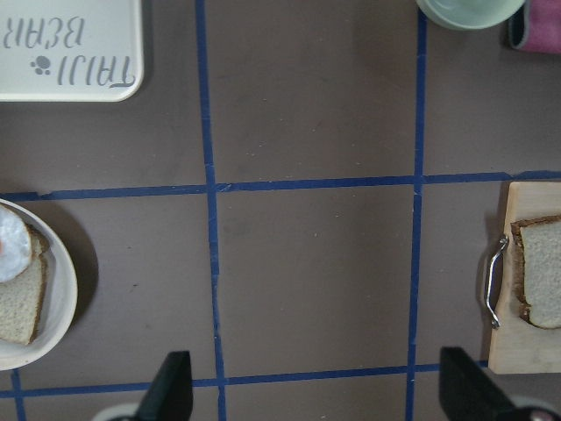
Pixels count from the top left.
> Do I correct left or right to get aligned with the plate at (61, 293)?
The answer is left.
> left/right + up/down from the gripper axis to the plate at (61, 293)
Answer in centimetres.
The gripper should go 26.6 centimetres to the left and 7.1 centimetres down.
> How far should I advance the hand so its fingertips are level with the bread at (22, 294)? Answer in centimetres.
28.6 centimetres or so.
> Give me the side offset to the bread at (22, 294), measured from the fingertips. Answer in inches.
Just about 11.9 inches to the left.
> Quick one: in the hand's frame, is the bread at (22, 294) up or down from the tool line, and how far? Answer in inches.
Move 2.7 inches down.
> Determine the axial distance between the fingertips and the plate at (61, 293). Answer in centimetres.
It's 30.0 centimetres.
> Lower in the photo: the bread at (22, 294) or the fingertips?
In the photo, the fingertips appear lower than the bread at (22, 294).
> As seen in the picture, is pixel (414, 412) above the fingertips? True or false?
False.
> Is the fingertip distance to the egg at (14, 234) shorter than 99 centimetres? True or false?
True.
